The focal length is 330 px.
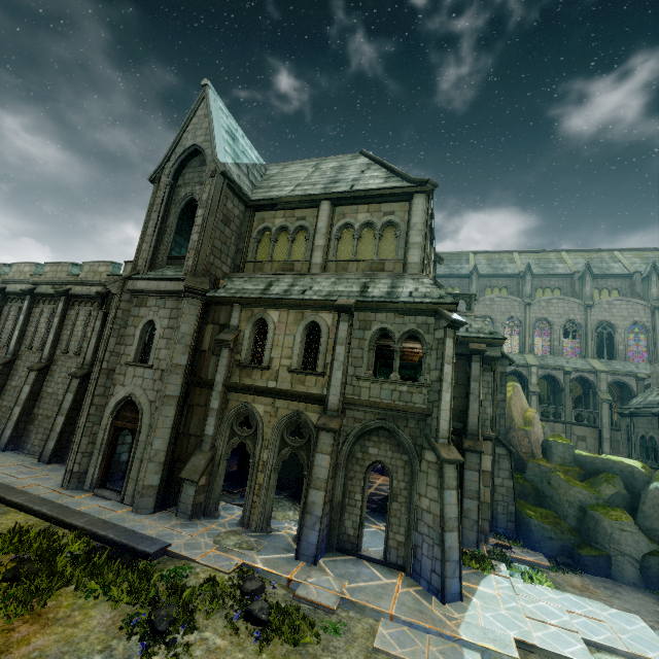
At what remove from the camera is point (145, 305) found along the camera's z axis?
570 inches

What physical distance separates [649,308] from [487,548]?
37936 millimetres

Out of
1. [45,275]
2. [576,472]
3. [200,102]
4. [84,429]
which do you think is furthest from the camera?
[45,275]

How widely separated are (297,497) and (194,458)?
5445 mm

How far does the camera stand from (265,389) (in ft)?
40.7

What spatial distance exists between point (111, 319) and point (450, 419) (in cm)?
1422

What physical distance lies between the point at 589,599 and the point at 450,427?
7.00 m

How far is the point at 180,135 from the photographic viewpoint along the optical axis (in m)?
16.2

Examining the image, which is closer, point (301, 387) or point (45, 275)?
point (301, 387)

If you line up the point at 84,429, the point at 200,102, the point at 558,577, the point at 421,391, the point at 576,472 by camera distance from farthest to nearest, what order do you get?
the point at 200,102 → the point at 576,472 → the point at 84,429 → the point at 558,577 → the point at 421,391

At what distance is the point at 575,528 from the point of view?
1352 cm

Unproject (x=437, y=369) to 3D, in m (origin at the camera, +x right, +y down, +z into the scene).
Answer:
(3.48, 1.28, 10.65)

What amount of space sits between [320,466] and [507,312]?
37324 millimetres

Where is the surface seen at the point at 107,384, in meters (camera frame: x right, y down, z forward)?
(-9.39, 2.33, 13.95)

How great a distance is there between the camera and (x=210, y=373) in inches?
537

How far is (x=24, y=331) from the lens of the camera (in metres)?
20.1

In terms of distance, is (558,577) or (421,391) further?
(558,577)

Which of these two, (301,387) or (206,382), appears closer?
(301,387)

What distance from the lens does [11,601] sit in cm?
681

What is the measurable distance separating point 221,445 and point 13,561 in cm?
598

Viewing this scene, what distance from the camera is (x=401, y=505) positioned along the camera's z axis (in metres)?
10.5

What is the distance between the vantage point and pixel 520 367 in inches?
1409

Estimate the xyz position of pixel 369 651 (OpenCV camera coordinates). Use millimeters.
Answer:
(835, 6779, 6941)
